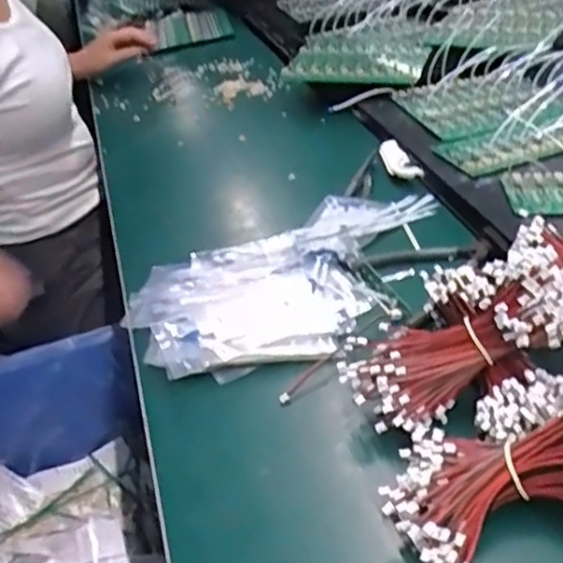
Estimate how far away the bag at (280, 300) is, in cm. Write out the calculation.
Endpoints: (129, 327), (436, 202)
Physical size ≈ 32.0 cm
Size in the image = √((436 - 129)² + (327 - 202)²) = 331 px
Focal length ≈ 690 px
Distance from the camera = focal length × physical size / size in the image = 690 × 32.0 / 331 = 66.7 cm
